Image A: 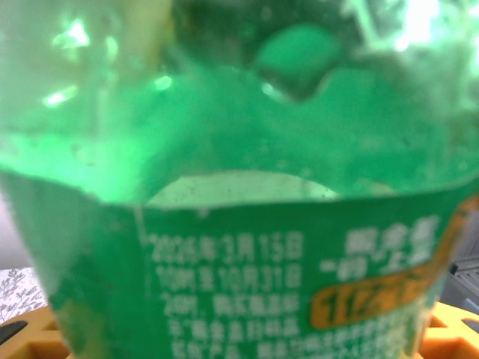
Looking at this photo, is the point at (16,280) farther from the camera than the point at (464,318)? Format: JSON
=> {"result": true}
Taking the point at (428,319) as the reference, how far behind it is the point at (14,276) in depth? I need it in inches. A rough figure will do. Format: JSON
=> {"result_in": 21}
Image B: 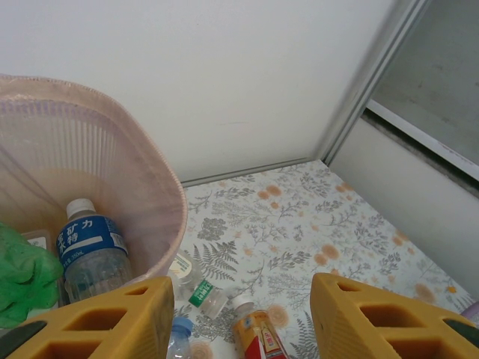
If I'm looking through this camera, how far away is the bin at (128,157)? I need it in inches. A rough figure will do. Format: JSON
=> {"result_in": 11}
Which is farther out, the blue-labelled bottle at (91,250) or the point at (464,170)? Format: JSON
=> {"result": "point at (464,170)"}
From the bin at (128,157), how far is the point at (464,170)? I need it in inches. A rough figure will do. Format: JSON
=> {"result_in": 32}
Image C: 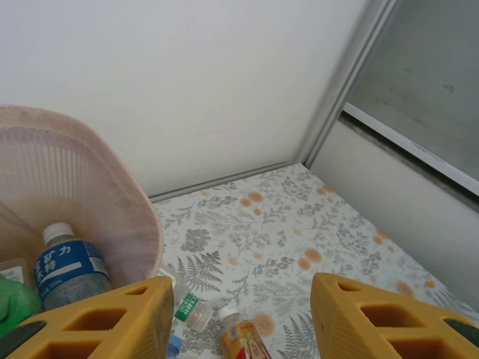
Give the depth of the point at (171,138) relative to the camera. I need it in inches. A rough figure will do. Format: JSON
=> {"result_in": 25}
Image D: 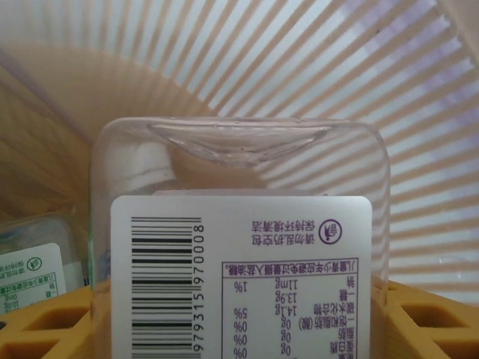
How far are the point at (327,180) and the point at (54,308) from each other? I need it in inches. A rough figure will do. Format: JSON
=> {"result_in": 3}
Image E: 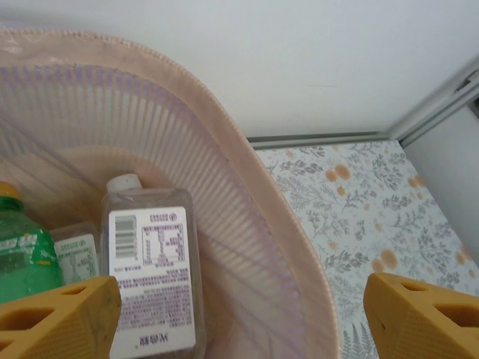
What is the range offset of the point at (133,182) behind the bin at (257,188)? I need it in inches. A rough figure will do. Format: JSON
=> {"result_in": 3}
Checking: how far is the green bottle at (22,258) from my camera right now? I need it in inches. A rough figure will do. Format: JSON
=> {"result_in": 7}
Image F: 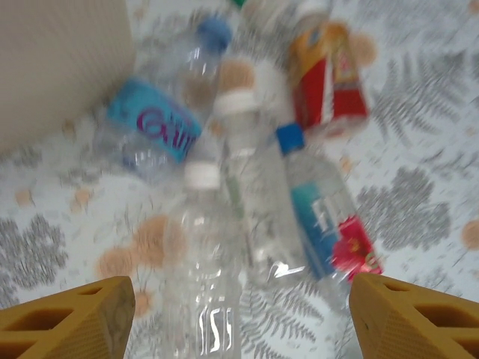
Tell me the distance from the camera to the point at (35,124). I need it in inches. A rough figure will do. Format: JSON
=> {"result_in": 10}
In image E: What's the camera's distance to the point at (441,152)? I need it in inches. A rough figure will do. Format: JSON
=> {"result_in": 33}
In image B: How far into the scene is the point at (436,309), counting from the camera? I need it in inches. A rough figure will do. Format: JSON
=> {"result_in": 3}
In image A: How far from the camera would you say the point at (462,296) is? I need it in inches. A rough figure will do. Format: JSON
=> {"result_in": 17}
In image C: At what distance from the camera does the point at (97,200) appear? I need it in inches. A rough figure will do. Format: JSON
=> {"result_in": 12}
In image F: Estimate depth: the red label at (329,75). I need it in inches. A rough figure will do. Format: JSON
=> {"result_in": 10}
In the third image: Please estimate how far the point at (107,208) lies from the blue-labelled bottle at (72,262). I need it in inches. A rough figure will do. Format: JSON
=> {"result_in": 3}
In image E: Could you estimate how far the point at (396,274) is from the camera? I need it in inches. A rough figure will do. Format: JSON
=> {"result_in": 23}
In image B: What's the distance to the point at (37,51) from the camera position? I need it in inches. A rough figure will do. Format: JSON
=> {"result_in": 16}
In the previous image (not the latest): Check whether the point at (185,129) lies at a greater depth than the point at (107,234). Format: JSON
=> {"result": true}
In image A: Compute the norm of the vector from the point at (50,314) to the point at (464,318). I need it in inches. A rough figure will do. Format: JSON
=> {"result_in": 4}
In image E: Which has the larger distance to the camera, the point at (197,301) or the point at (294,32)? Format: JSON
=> {"result": "point at (294,32)"}
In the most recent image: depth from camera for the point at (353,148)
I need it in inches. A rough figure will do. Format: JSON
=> {"result_in": 12}
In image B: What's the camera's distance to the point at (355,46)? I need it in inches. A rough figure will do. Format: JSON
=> {"result_in": 30}
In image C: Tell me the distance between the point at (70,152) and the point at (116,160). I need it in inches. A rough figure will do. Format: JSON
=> {"result_in": 3}
